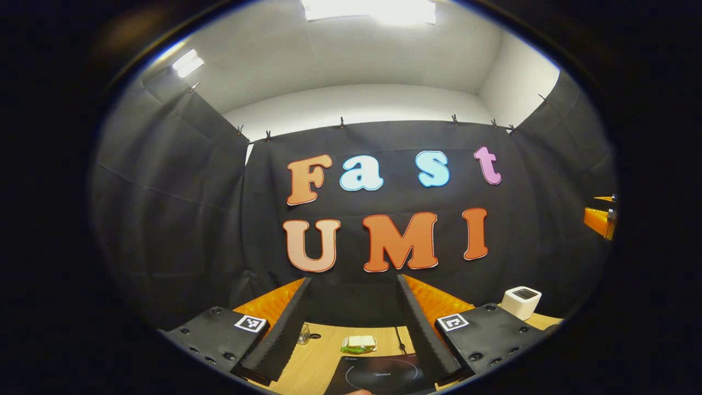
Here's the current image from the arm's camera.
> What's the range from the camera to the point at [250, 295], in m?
Approx. 0.713 m
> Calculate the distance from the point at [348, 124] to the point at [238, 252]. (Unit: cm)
Approx. 113.9 cm
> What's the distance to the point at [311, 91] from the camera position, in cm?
Approx. 220.5 cm
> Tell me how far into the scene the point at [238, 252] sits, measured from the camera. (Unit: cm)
Approx. 78.6 cm
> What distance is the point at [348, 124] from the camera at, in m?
Approx. 1.101 m
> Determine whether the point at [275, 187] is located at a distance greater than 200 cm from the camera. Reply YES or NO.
NO
